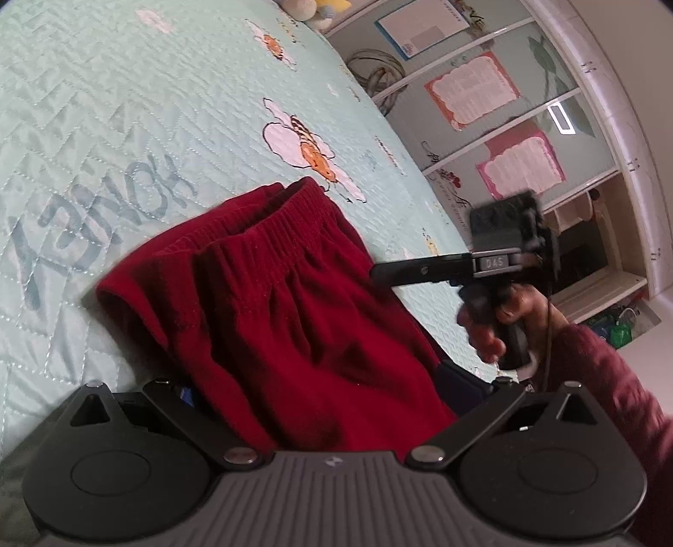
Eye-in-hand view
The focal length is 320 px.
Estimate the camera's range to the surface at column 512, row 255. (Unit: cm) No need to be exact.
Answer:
25 cm
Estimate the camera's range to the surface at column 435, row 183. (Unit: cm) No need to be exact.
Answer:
235 cm
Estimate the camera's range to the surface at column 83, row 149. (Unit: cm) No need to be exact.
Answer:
11 cm
